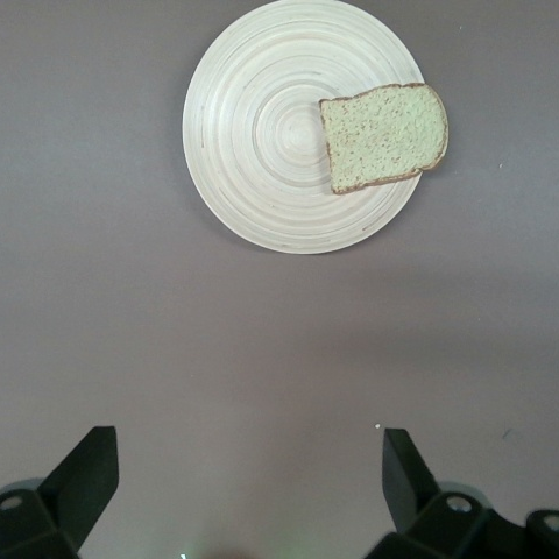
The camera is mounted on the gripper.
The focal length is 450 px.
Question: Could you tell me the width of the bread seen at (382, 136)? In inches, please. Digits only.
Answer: 5.6

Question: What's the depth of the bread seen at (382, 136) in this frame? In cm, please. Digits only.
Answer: 53.9

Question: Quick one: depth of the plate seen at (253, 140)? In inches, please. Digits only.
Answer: 22.8

